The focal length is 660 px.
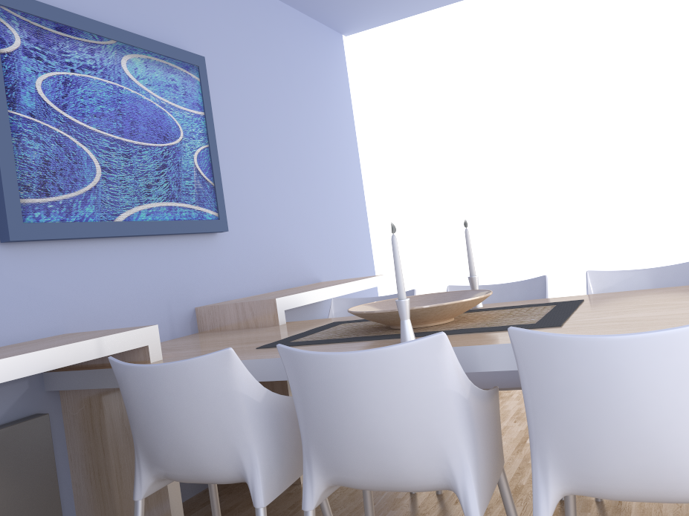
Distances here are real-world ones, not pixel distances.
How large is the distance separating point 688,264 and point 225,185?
2213 millimetres

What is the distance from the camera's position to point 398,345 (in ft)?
4.75

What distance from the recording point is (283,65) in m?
4.22

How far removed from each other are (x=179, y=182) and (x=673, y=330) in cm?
236

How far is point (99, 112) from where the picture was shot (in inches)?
105

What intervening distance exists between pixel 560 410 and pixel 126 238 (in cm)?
205

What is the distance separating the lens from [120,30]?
9.27 ft

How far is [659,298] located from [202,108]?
2261 millimetres

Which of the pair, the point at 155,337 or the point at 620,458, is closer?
the point at 620,458

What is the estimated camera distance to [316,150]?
177 inches

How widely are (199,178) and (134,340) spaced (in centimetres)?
123

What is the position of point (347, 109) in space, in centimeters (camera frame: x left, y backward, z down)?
(-2, -502, -113)

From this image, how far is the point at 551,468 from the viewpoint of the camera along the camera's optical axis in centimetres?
139

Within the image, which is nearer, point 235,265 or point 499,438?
point 499,438

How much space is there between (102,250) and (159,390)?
1.13m

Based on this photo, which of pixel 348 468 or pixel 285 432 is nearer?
pixel 348 468

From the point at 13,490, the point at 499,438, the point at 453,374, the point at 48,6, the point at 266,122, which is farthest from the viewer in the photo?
the point at 266,122

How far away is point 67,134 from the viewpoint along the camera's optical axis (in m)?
2.51

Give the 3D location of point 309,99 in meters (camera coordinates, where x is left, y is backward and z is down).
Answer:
(0.24, -4.48, -1.08)

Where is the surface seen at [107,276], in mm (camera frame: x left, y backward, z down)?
(972, -2692, 76)

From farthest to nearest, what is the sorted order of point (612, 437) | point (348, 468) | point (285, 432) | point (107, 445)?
point (107, 445) → point (285, 432) → point (348, 468) → point (612, 437)

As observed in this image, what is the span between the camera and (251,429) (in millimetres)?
1740

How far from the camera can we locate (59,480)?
2.38m
